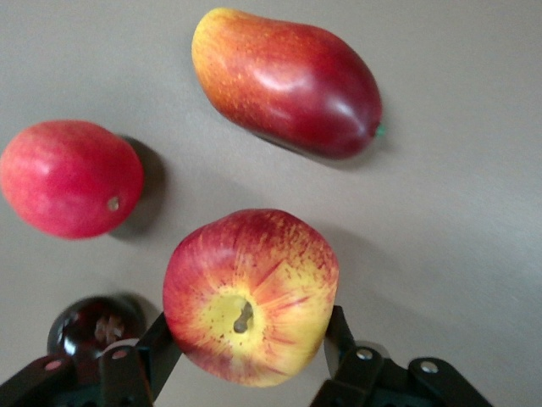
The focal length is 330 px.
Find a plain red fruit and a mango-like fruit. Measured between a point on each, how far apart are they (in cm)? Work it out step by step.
Plain red fruit: pixel (69, 178), depth ≈ 18.2 cm
Mango-like fruit: pixel (288, 80), depth ≈ 16.4 cm
Gap across the image ≈ 13.0 cm
Depth gap = 18.2 - 16.4 = 1.8 cm
Distance = √(gap across the image² + depth gap²) = √(13.0² + 1.8²) = 13.1 cm
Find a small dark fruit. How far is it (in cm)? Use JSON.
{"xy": [94, 326], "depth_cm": 20.8}
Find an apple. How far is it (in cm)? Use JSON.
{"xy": [252, 298], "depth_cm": 11.7}
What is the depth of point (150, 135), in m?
0.24
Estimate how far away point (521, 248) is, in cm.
20.0
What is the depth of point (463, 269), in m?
0.21
